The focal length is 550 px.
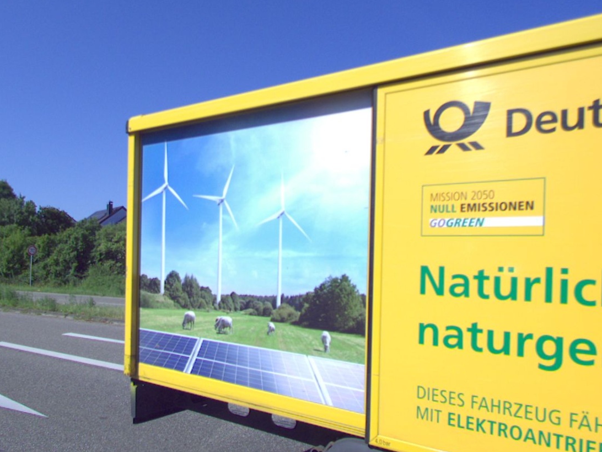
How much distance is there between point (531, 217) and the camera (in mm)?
1998

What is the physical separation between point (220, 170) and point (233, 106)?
325 millimetres

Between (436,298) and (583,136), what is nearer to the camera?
(583,136)

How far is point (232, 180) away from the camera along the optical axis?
275cm

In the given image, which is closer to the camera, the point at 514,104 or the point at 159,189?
the point at 514,104

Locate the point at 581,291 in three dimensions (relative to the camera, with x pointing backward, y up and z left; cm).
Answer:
(-191, -20, -86)

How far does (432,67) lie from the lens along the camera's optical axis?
217cm

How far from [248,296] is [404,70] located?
117 cm

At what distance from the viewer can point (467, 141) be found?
2140 mm

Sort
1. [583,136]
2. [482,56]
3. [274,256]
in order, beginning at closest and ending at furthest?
[583,136] < [482,56] < [274,256]

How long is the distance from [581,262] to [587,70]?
0.58 meters

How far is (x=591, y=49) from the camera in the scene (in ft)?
6.30

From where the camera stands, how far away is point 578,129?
6.40 feet

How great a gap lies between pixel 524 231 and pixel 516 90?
46 cm

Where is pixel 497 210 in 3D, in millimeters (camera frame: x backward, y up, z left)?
(-2060, 48, -660)

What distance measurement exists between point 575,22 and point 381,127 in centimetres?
69

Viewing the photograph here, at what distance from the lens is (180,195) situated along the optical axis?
291 cm

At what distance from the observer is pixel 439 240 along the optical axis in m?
2.18

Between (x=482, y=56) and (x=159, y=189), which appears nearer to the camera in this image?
(x=482, y=56)

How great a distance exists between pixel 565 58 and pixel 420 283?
850 millimetres

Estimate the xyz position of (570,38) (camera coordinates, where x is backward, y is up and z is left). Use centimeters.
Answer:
(-194, 57, -83)

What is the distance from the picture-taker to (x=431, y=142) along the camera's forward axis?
2.18 metres

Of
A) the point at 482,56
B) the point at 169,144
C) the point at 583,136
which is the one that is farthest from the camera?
the point at 169,144
